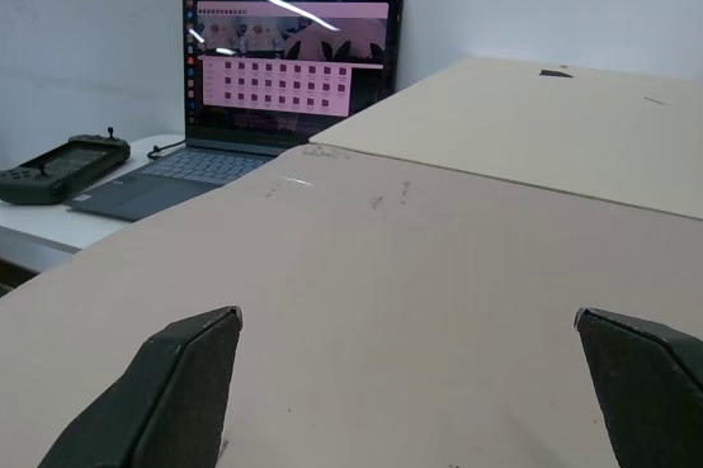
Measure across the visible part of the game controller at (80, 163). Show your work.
Real size: about 18.4 cm
Opposite edges: (0, 200), (126, 143)
Apparent size = sqrt((126 - 0)^2 + (200 - 143)^2) = 138 px
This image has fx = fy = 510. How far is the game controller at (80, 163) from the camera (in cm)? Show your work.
Distance from the camera = focal length * real size / apparent size = 510 * 18.4 / 138 = 68.0 cm
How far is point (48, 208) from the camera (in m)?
0.58
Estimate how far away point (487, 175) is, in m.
0.30
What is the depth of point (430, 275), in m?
0.21
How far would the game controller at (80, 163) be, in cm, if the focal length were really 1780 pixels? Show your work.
Distance from the camera = focal length * real size / apparent size = 1780 * 18.4 / 138 = 237.3 cm
